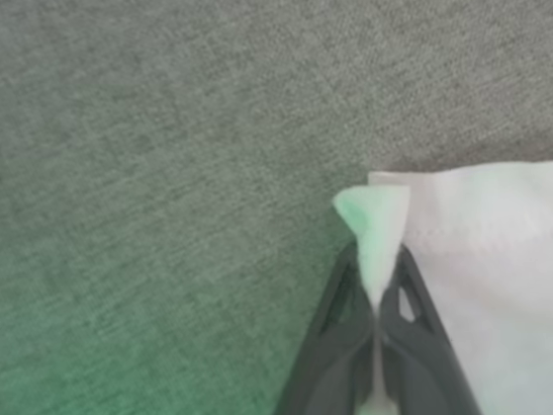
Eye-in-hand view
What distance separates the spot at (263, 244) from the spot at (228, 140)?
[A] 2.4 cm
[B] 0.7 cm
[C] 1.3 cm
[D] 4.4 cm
[A] 2.4 cm

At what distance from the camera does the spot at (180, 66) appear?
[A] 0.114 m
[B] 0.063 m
[A] 0.114 m

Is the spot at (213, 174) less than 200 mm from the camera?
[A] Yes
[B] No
[A] Yes

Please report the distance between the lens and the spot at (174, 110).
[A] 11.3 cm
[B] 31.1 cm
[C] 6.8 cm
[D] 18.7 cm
[A] 11.3 cm

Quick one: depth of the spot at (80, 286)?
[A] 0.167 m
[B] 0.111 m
[B] 0.111 m

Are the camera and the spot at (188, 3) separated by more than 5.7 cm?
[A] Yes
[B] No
[A] Yes

